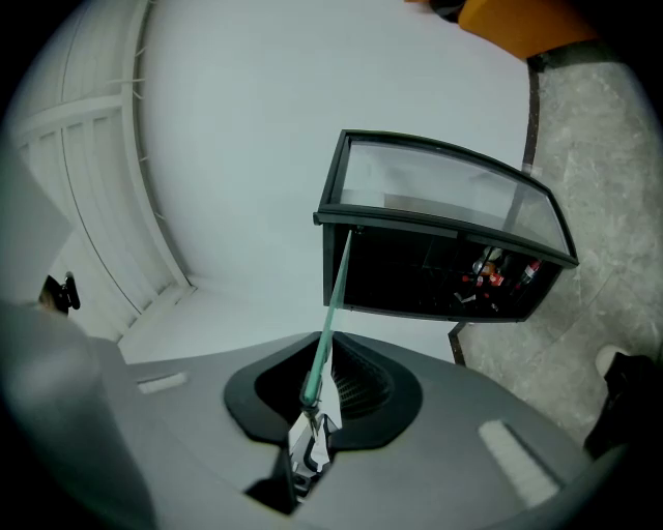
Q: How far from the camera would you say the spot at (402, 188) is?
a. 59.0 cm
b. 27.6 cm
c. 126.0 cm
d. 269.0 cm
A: a
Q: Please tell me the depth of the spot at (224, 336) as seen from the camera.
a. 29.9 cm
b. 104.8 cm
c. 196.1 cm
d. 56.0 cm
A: b
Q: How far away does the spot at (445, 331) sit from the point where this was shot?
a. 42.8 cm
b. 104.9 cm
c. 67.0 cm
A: b
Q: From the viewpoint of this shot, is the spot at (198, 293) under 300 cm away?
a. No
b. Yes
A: b
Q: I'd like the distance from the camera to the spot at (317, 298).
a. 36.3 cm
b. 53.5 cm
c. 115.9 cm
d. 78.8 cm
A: c
